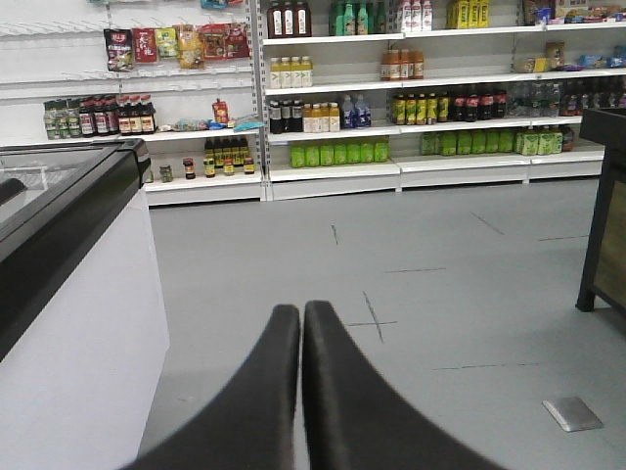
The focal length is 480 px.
In this image, the depth of the spot at pixel (x=419, y=271) is roughly 2.2 meters.
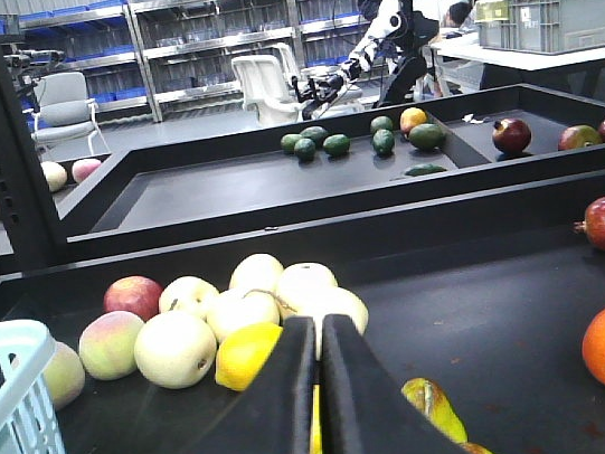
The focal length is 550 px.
In this image, the depth of the spot at pixel (x=471, y=385) is roughly 0.5 meters.
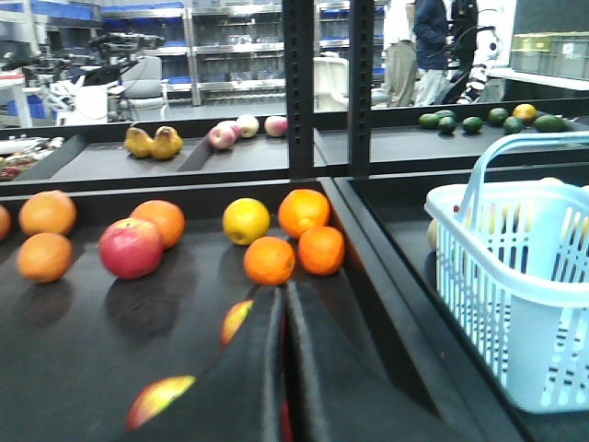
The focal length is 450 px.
In this image, the depth of the spot at pixel (x=160, y=330) is roughly 0.6 meters.
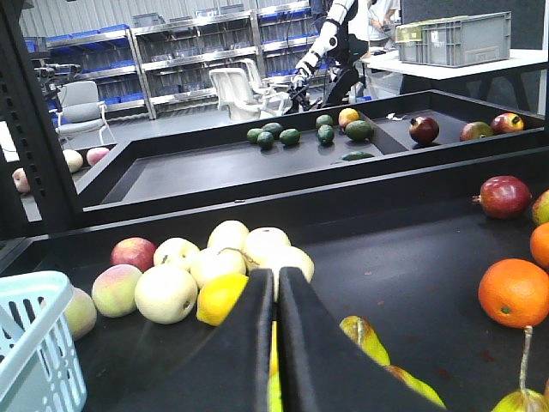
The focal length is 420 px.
In this image, the depth of the spot at pixel (x=357, y=307) is roughly 0.6 meters.
